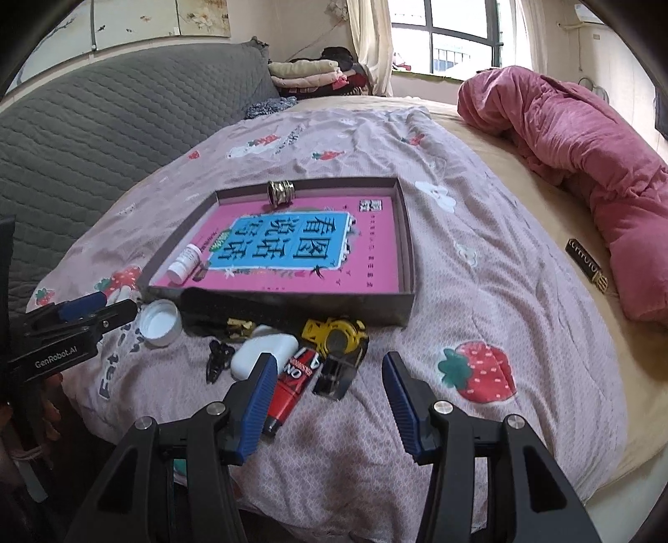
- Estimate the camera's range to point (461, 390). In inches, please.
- ~6.4 inches
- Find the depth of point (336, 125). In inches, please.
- ~26.0 inches
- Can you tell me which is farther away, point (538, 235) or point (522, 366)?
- Point (538, 235)
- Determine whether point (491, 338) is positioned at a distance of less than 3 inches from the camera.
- Nope
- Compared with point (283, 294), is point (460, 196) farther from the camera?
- Yep
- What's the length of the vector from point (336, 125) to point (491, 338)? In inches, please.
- ~28.9 inches
